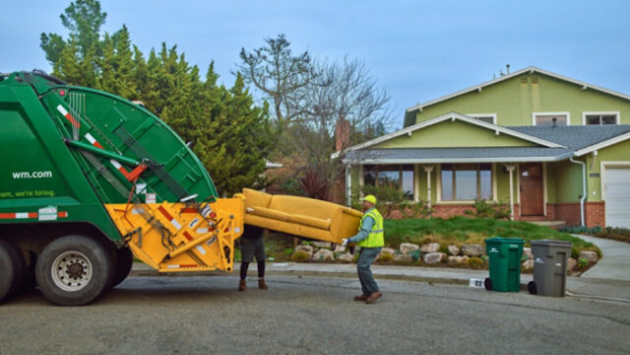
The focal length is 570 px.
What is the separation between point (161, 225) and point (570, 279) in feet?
25.7

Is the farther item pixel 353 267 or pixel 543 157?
pixel 543 157

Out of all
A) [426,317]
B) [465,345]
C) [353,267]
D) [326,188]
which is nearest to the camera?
[465,345]

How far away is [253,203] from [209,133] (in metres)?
7.59

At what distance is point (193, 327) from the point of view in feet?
21.2

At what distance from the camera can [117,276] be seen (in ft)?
30.3

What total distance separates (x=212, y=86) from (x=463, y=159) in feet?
29.7

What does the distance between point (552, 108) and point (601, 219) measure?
8.09 metres

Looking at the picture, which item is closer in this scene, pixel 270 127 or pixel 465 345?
pixel 465 345

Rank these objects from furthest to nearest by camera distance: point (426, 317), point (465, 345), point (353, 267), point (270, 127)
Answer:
point (270, 127), point (353, 267), point (426, 317), point (465, 345)

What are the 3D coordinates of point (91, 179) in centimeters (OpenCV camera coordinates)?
(-310, 3, 786)

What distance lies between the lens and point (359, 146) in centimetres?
1831

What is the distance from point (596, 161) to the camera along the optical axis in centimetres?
1942

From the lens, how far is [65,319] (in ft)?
22.5

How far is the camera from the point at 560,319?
24.2 ft

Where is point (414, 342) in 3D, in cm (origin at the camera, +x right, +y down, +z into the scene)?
(104, 172, 592)

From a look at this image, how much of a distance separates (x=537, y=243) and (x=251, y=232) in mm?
4882

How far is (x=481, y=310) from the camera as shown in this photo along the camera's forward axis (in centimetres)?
789

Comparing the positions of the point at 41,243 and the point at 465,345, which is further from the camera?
the point at 41,243

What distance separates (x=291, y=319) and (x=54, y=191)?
3.75 metres

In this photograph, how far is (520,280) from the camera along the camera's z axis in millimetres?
10781

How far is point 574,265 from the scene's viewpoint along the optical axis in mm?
12305

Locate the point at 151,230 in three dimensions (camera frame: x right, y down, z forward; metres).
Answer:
(-2.29, 0.73, 7.92)
